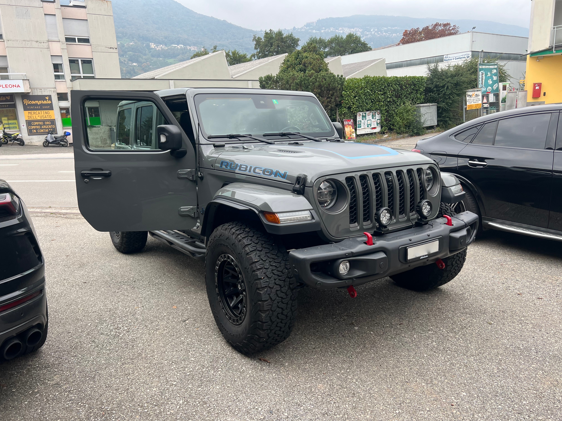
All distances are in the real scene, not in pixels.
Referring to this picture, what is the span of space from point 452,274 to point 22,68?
37.6 metres

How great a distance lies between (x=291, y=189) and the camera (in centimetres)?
298

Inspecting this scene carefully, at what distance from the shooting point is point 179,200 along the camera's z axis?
12.7ft

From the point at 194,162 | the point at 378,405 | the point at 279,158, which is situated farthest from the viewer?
the point at 194,162

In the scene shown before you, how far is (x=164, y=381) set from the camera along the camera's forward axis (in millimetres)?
2803

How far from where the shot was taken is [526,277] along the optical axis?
4.37 m

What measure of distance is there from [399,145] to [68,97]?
2778 centimetres

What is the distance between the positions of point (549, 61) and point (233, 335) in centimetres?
2500

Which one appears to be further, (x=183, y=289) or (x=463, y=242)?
(x=183, y=289)

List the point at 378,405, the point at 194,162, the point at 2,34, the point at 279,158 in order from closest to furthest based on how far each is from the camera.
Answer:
1. the point at 378,405
2. the point at 279,158
3. the point at 194,162
4. the point at 2,34

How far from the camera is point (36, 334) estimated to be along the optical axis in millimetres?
2552

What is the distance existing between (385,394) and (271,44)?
234ft

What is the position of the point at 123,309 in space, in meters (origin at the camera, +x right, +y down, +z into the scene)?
(-1.41, 0.89, 3.89)

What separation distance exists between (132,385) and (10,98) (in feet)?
120

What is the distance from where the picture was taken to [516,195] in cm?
484

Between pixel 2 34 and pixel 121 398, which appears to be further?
pixel 2 34

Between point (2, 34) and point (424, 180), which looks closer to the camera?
point (424, 180)

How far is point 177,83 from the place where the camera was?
1162 inches

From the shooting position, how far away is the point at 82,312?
3.83 m

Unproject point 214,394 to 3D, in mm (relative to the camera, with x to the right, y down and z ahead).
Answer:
(-411, 1135, 2668)

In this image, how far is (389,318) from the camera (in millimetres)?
3626

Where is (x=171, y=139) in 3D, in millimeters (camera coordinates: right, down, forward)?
(-895, -584, 3544)

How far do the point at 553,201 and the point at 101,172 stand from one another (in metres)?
4.48
